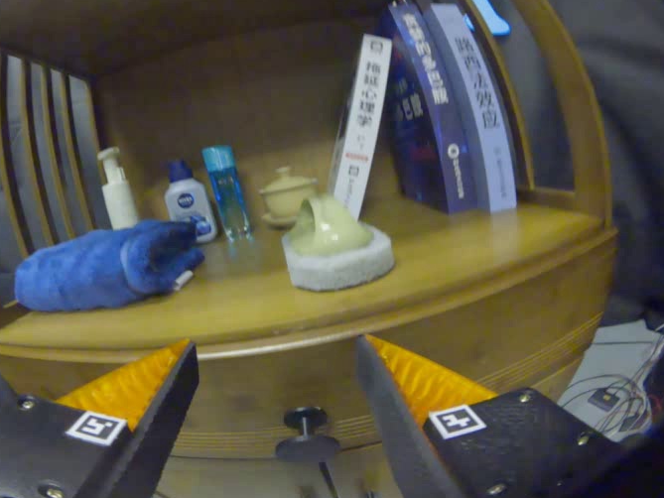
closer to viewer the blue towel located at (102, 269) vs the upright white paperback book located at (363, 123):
blue towel
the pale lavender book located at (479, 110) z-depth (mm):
262
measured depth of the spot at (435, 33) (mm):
250
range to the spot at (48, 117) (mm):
268
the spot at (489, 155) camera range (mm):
277
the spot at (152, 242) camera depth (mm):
233
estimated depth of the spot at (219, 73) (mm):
424
